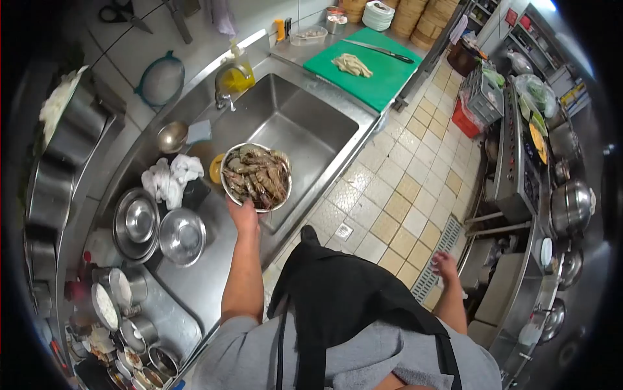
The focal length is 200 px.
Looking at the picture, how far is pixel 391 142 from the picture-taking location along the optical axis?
5.291 ft

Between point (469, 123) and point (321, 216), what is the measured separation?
1.884 meters

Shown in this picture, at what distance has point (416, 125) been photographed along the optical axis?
170.0cm

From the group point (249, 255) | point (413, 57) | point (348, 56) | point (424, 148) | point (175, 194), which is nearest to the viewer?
point (249, 255)

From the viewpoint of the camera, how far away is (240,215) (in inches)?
18.50

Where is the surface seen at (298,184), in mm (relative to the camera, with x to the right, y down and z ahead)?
(-62, -50, 933)

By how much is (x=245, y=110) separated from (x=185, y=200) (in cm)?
47.5

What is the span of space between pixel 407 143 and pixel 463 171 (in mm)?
750

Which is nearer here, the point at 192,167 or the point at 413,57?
the point at 192,167

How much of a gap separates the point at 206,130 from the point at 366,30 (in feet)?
3.281

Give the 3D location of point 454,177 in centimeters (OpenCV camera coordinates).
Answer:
(141.6, -17.9, 160.2)

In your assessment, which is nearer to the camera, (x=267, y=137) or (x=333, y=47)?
(x=333, y=47)

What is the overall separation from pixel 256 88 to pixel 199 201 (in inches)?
20.06

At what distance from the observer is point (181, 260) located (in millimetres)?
498

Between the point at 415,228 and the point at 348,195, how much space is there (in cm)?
63.1

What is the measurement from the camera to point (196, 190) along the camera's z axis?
595mm

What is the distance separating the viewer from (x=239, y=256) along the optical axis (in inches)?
17.00

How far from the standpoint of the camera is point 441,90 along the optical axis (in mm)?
1875

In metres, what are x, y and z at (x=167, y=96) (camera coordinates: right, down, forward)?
(-0.478, -0.328, 0.472)

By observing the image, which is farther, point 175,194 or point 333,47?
point 333,47

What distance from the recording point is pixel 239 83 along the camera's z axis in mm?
659

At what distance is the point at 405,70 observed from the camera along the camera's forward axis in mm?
733

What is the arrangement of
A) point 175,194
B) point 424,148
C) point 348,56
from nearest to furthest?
point 175,194 → point 348,56 → point 424,148
